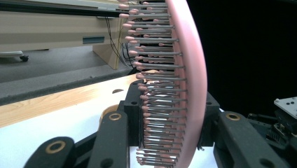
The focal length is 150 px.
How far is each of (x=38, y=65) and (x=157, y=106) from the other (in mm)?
1873

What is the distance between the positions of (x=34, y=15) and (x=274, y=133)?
143.8 cm

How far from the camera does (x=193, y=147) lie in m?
0.08

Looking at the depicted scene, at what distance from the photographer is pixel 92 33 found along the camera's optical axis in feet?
4.61

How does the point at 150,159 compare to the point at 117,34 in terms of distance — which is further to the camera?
the point at 117,34

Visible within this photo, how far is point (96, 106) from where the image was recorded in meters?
0.42

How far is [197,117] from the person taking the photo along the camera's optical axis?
0.07m

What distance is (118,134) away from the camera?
0.06m

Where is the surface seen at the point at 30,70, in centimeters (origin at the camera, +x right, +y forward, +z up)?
(-114.5, 146.0, 12.7)

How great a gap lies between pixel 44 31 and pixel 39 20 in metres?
0.08

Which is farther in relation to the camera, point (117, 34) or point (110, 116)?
point (117, 34)

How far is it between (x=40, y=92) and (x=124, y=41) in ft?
3.07

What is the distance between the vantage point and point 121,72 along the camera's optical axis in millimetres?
1773

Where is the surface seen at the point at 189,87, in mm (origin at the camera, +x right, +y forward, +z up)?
(19, 69, -1)

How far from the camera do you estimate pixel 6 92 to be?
1195 mm

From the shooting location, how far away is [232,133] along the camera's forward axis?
0.06 metres

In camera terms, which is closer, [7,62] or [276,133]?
[276,133]

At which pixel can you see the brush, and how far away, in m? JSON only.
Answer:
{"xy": [190, 70], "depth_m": 0.067}
